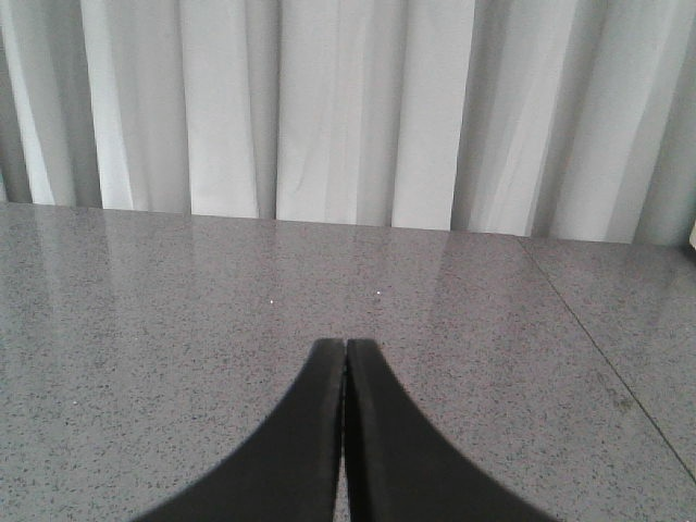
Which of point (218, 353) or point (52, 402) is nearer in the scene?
point (52, 402)

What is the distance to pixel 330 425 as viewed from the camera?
8.0 centimetres

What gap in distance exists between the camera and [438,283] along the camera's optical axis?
27.03 inches

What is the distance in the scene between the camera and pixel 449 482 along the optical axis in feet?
0.213

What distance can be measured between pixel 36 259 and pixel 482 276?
22.48 inches

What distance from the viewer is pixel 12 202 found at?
2.742 feet

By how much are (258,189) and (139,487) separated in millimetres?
522

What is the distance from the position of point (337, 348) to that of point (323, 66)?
675mm

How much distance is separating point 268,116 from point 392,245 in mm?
264

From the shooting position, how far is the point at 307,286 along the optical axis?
0.656 meters

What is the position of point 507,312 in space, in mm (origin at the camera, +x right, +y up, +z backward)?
(183, -74, -629)

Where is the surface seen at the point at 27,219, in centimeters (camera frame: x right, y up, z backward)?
(-47.3, 4.5, -78.3)

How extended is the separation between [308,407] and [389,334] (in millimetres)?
499

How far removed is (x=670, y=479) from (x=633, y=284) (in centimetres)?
35.3

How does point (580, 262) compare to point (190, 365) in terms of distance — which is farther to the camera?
point (580, 262)

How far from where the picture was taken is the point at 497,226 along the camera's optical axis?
828mm

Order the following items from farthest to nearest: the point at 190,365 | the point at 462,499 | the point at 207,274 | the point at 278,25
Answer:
the point at 278,25, the point at 207,274, the point at 190,365, the point at 462,499

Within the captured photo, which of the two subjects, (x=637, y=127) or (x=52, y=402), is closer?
(x=52, y=402)

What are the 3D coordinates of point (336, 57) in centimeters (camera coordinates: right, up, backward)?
(-2.1, 25.9, -71.6)

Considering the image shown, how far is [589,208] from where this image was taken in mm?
822

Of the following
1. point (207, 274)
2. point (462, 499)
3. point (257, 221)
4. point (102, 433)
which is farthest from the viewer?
point (257, 221)

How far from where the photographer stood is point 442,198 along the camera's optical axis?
80.6 cm

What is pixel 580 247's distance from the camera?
819 millimetres
